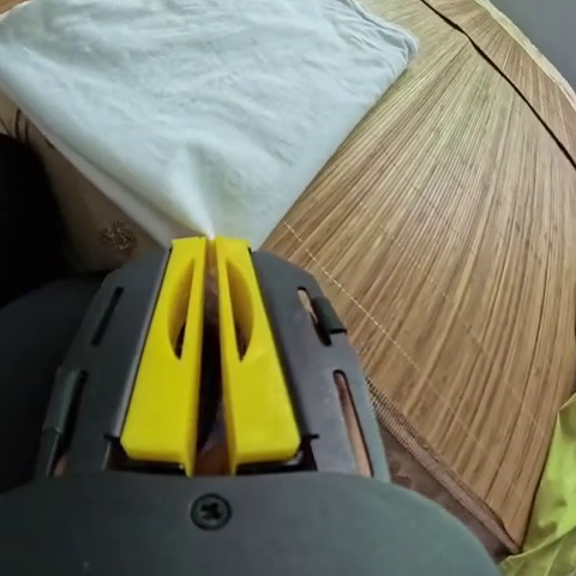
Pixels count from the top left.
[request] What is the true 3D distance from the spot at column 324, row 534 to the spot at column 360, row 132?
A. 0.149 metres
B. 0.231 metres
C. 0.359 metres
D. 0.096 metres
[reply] C
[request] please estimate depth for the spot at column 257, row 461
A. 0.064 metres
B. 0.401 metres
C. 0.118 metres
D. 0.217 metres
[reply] A
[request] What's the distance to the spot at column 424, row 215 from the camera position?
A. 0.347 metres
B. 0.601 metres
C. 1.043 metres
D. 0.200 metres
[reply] A
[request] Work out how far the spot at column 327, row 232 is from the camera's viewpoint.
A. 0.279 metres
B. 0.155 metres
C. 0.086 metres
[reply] A
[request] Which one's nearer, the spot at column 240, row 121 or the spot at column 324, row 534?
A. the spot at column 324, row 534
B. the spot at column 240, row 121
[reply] A
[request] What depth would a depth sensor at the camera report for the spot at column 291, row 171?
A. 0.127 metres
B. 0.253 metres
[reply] B
